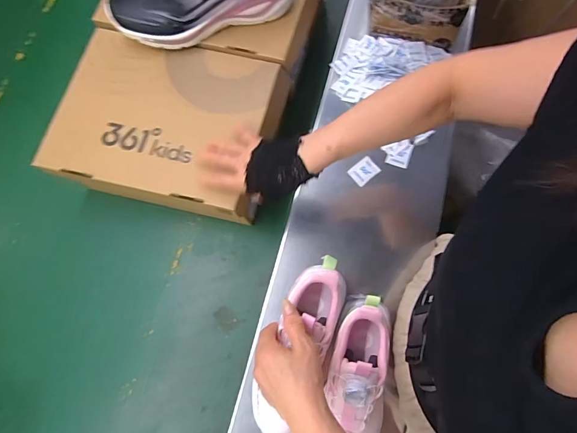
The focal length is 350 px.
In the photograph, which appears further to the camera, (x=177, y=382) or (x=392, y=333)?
(x=177, y=382)

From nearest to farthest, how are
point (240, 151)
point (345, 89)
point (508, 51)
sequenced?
1. point (508, 51)
2. point (240, 151)
3. point (345, 89)

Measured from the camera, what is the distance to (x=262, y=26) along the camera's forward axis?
1.783 ft

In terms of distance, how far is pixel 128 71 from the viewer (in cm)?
55.2

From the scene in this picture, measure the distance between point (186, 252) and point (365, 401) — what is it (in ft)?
1.20

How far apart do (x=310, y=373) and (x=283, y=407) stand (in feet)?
0.14

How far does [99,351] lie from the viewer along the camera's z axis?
56.2cm

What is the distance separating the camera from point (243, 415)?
0.50 meters

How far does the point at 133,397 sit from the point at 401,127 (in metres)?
0.54

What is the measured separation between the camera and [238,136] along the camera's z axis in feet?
1.59

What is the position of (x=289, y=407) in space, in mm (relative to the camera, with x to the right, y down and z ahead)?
(3, 183, 334)

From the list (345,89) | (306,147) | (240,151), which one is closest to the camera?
(306,147)

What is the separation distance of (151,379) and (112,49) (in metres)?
0.50

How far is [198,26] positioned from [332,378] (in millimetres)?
522

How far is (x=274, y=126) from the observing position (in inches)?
22.31

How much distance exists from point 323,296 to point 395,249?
10.67 inches

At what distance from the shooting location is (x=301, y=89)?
715 mm

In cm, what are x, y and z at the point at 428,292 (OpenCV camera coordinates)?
(16.1, 8.8, 38.3)

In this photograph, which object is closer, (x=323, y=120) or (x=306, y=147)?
(x=306, y=147)

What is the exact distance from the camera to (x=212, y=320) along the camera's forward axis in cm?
56.1

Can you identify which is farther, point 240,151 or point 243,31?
point 243,31

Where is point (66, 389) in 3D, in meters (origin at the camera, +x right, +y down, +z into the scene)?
(-0.326, 0.257, 0.554)

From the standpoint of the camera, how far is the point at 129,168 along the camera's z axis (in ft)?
1.69
